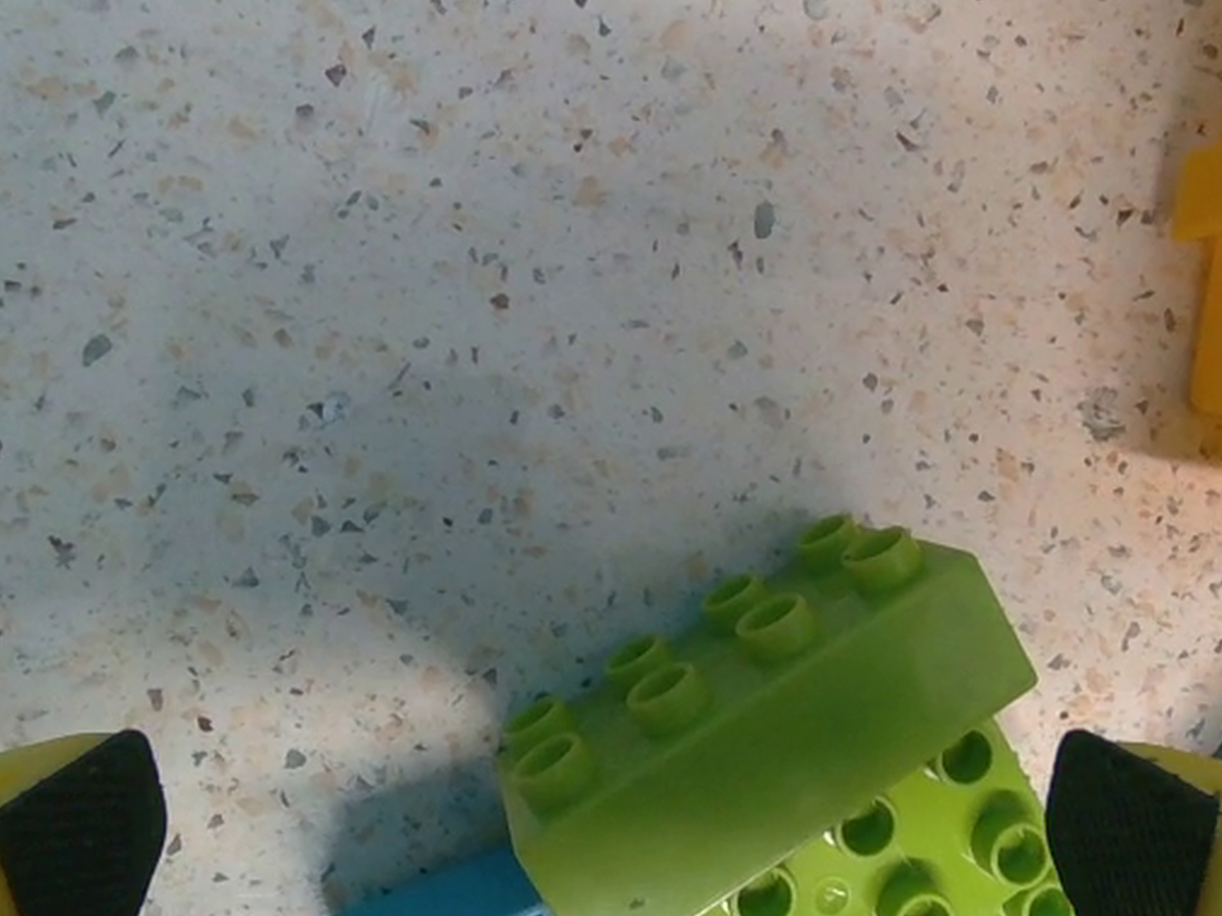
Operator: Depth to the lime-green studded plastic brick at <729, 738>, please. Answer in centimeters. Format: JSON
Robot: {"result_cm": 10.7}
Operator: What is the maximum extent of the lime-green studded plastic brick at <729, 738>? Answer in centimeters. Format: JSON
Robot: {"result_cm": 6.2}
